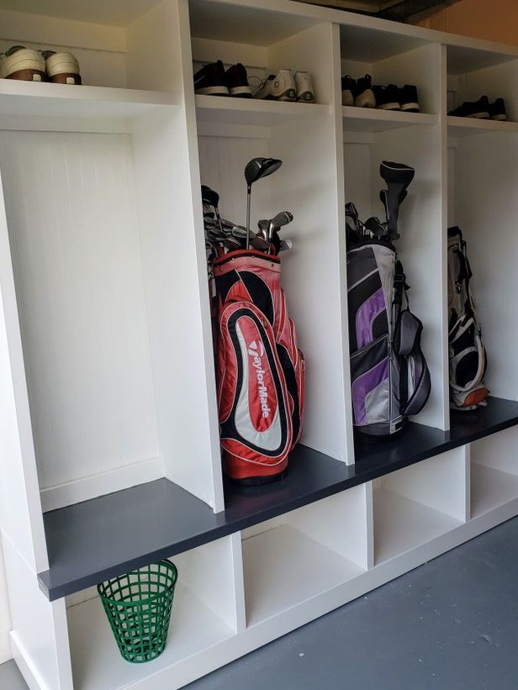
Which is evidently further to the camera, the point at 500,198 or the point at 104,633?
the point at 500,198

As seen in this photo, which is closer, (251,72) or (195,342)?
(195,342)

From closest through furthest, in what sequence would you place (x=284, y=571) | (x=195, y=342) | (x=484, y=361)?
1. (x=195, y=342)
2. (x=284, y=571)
3. (x=484, y=361)

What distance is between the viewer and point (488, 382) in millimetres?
2889

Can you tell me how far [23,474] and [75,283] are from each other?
63cm

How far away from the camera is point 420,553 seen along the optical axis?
7.40 feet

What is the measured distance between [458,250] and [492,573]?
130cm

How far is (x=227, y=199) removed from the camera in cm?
225

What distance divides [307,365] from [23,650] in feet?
3.97

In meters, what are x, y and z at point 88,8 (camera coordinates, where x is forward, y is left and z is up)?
(1.76, 0.46, 0.91)

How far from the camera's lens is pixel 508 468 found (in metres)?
2.81

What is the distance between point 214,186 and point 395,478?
1.39 metres

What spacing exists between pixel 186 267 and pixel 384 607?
1221 mm

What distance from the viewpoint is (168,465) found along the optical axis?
2.11m

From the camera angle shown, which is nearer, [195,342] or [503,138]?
[195,342]

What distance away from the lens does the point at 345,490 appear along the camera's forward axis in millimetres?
2071

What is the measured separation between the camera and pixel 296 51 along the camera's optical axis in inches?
83.0

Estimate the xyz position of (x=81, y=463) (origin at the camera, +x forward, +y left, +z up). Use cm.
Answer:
(201, 55, -36)

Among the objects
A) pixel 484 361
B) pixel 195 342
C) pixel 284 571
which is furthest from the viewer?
pixel 484 361

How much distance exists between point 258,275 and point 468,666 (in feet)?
4.08

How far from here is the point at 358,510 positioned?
6.94ft

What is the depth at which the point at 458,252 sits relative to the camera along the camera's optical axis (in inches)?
108

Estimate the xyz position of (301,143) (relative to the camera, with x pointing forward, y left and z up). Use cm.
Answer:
(213, -14, 66)
